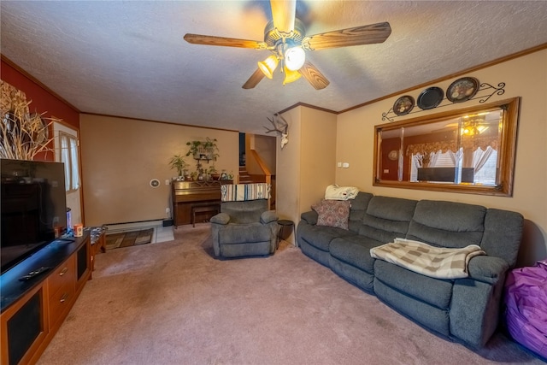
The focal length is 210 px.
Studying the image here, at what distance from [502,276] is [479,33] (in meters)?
1.82

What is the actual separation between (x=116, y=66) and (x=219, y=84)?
3.32 feet

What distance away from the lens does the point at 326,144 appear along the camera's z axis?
360 centimetres

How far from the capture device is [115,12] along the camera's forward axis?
138 cm

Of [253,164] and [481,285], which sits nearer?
[481,285]

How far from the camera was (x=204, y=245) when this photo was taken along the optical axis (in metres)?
3.40

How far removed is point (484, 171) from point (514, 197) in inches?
13.4

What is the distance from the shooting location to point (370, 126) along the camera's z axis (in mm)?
3180

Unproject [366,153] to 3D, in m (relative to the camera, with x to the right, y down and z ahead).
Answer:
(1.47, -0.46, 3.26)

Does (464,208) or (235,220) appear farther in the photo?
(235,220)

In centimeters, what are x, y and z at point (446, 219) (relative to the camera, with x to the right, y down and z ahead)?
(178, 38, 212)

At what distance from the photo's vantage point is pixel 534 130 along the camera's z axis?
5.93 ft

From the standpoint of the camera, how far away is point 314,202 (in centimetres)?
353

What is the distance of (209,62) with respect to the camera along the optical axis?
1990 millimetres

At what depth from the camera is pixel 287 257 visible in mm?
2957

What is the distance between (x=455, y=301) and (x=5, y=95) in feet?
12.6

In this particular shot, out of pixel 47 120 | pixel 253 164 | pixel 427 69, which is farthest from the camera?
pixel 253 164

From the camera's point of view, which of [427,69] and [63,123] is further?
[63,123]

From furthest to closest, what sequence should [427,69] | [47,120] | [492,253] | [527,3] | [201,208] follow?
[201,208] > [47,120] > [427,69] > [492,253] > [527,3]

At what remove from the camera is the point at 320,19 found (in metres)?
1.44

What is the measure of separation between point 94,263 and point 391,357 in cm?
338

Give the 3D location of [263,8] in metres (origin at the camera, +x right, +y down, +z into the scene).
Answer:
(-0.06, -1.13, 1.34)

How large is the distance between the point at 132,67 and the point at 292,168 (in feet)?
7.93
